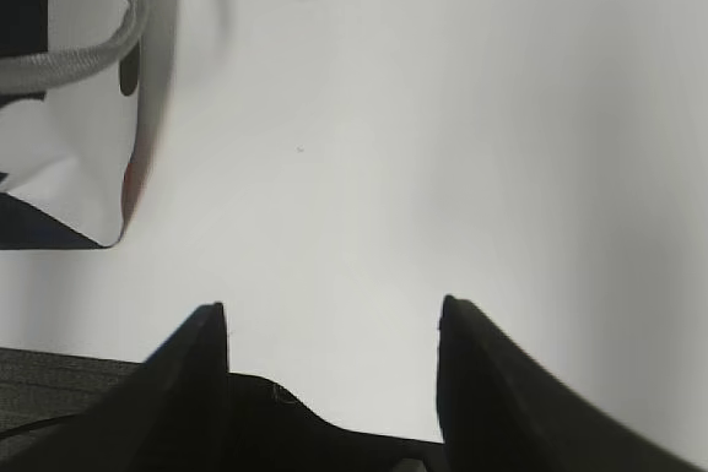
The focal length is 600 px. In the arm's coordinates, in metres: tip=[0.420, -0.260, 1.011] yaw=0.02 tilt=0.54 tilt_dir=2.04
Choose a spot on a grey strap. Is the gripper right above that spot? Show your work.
Grey strap: at (34, 72)
Where the gripper would land: (424, 284)
Gap right in the image ~ -0.151 m
Gap up in the image ~ 0.095 m
Image right, in the arm's axes = (cos(yaw), sin(yaw)) = (cos(0.02), sin(0.02)) = (1.000, 0.020)
Image up, in the arm's axes = (-sin(yaw), cos(yaw)) = (-0.020, 1.000)
Move = gap right * image right + gap up * image up = -0.151 * (1.000, 0.020) + 0.095 * (-0.020, 1.000) = (-0.153, 0.092) m
Goal = tip + move = (0.420, -0.260) + (-0.153, 0.092) = (0.267, -0.168) m
Distance to move = sqrt((-0.153)**2 + 0.092**2) = 0.179 m
Lined up (within 0.02 m)? 0.179 >= 0.02, so no
